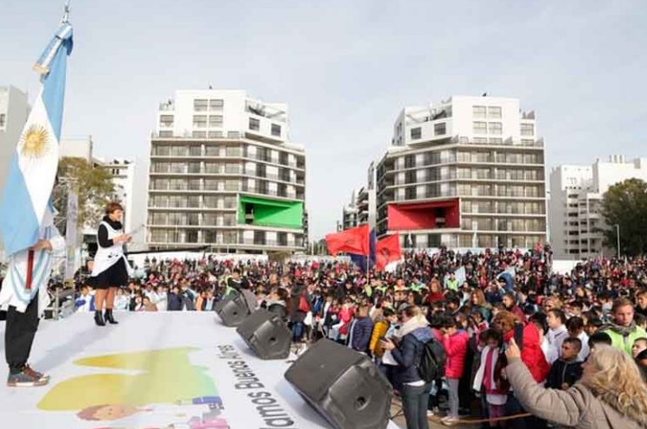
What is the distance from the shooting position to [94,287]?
252 inches

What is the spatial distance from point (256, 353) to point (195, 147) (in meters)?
61.2

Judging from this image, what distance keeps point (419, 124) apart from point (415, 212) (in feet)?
42.0

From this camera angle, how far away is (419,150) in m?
66.0

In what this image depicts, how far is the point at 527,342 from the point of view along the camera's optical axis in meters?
5.75

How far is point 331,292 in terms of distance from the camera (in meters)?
12.5

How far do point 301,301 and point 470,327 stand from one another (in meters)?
5.38

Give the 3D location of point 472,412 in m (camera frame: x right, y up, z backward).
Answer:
(2.40, -3.19, -7.60)

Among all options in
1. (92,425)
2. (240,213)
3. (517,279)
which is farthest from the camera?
(240,213)

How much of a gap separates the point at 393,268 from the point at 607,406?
90.4ft

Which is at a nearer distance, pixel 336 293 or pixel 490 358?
pixel 490 358

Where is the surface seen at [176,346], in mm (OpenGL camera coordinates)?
(-1620, -1449, -5171)

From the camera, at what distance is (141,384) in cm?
356

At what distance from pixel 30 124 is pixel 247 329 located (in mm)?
2658

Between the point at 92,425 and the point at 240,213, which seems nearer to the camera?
the point at 92,425

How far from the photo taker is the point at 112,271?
6.36 m

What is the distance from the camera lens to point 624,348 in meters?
5.29

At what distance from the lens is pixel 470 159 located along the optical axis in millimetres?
62437

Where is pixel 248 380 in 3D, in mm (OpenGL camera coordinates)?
(-595, -1317, -3750)

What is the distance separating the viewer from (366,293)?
14270 millimetres

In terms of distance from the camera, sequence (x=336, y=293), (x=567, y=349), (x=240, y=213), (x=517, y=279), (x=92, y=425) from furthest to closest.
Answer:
(x=240, y=213), (x=517, y=279), (x=336, y=293), (x=567, y=349), (x=92, y=425)

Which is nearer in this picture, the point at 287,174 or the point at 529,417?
the point at 529,417

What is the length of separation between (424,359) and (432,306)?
4.03 metres
